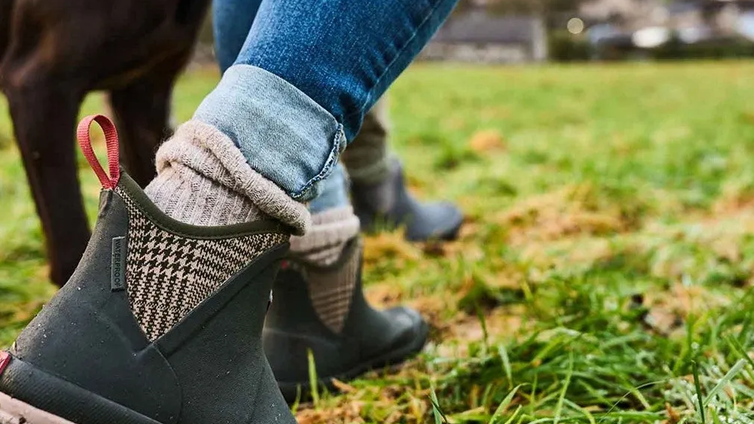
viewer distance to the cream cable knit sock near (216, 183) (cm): 89.8
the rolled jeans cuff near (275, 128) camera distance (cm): 89.3
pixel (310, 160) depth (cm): 91.2
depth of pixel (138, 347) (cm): 88.2
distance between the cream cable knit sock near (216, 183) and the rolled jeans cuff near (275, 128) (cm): 5.6
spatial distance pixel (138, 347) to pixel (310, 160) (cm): 17.4
